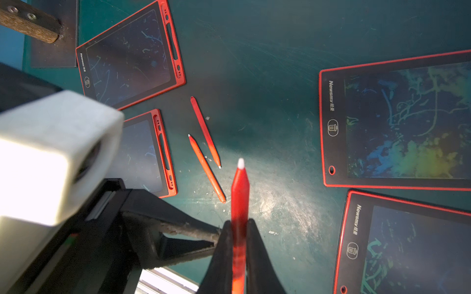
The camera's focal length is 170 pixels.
* **the red stylus at [241, 186] offset left or right of the fingertips (m; use signs: + is right):** 0.002
* **tip-to-writing tablet at [404, 244] offset (m; count right and down and forward as positive):** 0.206, 0.113, 0.066
* **gripper-frame vertical shift to the red stylus at [241, 186] (m; use signs: + is down):** -0.029
